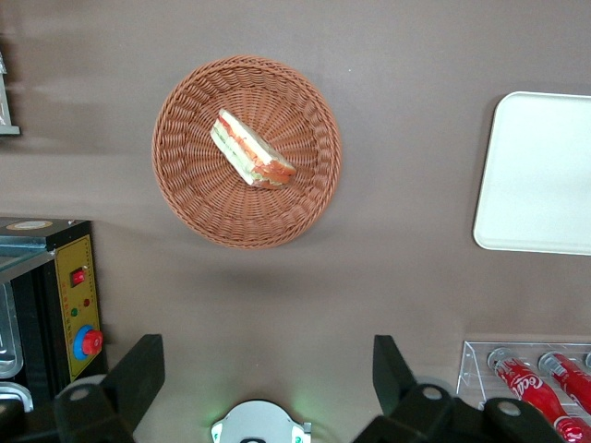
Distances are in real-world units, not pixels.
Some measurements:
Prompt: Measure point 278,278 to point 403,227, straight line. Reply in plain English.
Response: The distance of point 278,278 from point 403,227 is about 0.242 m.

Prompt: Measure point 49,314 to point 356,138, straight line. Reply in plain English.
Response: The distance of point 49,314 from point 356,138 is about 0.556 m.

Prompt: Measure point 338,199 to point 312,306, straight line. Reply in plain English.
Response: The distance of point 338,199 from point 312,306 is about 0.207 m.

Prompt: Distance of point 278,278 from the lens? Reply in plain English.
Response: Point 278,278 appears at a camera distance of 0.658 m.

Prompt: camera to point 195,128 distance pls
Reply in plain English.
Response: The estimated depth of point 195,128 from the camera is 0.585 m.

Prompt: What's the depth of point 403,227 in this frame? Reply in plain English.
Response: Point 403,227 lies at roughly 0.634 m from the camera.

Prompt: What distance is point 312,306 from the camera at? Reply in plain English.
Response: By my estimate, point 312,306 is 0.671 m from the camera.

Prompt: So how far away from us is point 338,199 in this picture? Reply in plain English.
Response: Looking through the camera, point 338,199 is about 0.623 m away.

